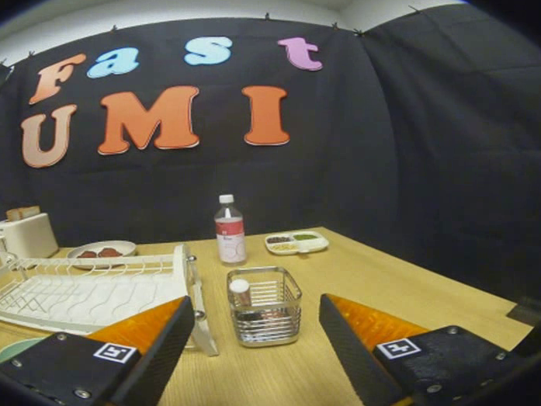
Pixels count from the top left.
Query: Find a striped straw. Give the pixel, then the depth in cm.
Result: Striped straw not found.
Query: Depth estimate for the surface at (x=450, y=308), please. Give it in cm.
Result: Approximately 27.2 centimetres.
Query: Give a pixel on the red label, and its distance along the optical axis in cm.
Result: (x=230, y=230), 52.0 centimetres
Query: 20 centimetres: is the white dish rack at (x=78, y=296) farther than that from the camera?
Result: Yep.
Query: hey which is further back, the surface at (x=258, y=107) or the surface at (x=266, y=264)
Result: The surface at (x=258, y=107).
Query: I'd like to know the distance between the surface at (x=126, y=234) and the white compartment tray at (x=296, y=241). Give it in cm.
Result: Approximately 54.3 centimetres.
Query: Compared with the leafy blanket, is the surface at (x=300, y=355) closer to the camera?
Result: Not in this picture.
